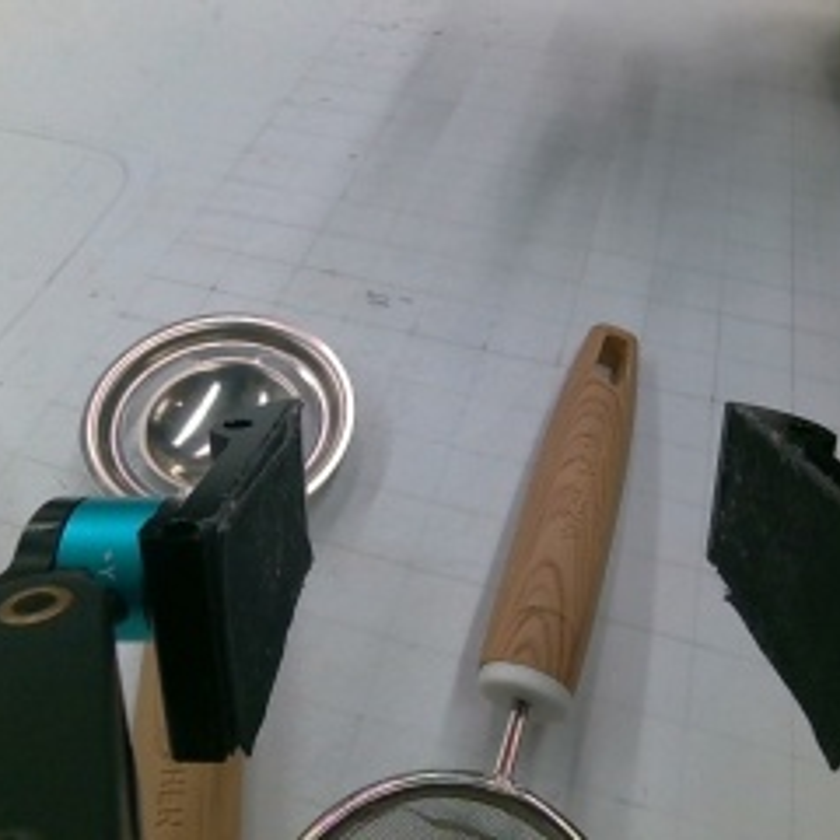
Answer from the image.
the wooden handle at (568, 516) grip opening: 2.2 cm
